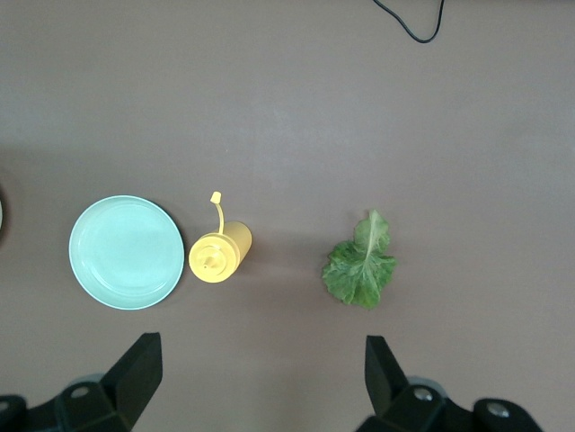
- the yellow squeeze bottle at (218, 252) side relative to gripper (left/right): Left
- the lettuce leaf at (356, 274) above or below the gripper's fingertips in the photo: Above
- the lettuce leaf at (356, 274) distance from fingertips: 45 centimetres
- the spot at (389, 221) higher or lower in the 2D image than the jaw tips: Higher
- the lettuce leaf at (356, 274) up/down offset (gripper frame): 9 centimetres down
